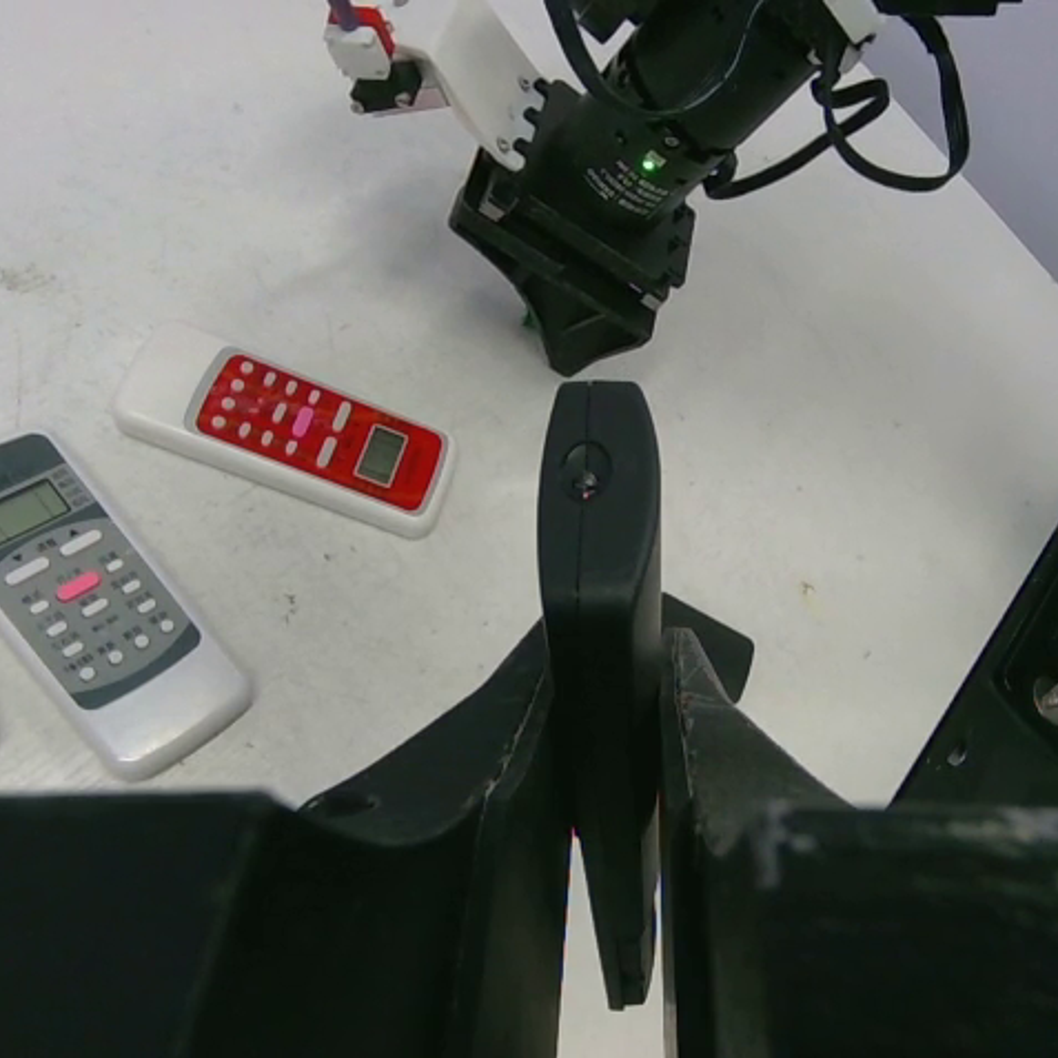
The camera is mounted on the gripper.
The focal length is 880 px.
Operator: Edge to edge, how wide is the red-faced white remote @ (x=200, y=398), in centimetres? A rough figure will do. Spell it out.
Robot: five centimetres
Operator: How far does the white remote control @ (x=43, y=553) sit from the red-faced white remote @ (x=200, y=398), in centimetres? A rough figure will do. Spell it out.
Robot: eight centimetres
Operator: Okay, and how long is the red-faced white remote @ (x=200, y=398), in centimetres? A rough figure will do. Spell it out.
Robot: thirteen centimetres
